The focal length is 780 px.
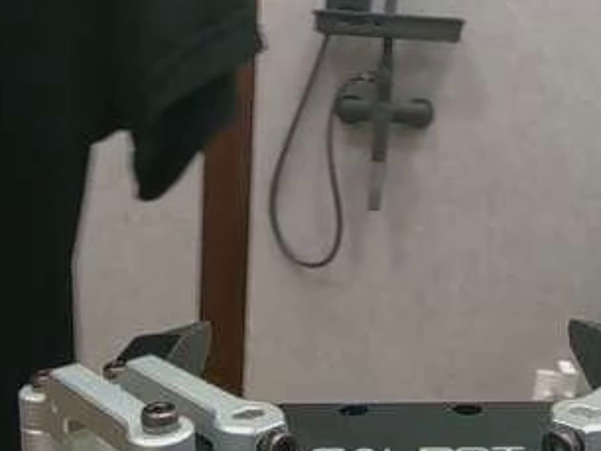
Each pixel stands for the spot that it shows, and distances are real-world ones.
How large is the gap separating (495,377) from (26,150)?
4.709ft

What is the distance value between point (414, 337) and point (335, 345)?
0.17 metres

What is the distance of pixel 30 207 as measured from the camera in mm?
359

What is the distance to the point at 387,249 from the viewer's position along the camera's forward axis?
1618 mm

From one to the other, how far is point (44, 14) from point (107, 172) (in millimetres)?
1323

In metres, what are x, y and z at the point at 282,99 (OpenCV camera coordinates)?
(-0.035, -0.260, 1.587)

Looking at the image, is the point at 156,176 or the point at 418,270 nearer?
the point at 156,176

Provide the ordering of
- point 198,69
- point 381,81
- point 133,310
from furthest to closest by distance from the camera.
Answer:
point 133,310 → point 381,81 → point 198,69

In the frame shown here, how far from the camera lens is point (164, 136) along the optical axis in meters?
0.36

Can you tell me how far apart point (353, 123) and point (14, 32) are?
1.22m

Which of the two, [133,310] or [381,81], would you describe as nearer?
[381,81]

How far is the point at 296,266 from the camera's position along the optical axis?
1.65 m

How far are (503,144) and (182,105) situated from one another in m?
1.28

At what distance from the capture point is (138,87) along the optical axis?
35.2cm

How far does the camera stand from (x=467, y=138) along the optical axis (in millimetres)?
1547

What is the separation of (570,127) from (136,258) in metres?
0.95

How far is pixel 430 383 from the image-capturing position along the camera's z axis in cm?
166.1

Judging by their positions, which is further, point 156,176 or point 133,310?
point 133,310

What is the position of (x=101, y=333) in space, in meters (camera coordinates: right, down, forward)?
(-0.423, 0.228, 1.718)

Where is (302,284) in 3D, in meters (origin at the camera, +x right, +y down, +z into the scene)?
(0.006, 0.122, 1.660)

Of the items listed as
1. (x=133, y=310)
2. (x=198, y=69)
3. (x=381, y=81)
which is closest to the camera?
(x=198, y=69)

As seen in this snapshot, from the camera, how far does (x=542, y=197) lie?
5.079 ft

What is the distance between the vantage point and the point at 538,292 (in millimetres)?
1588
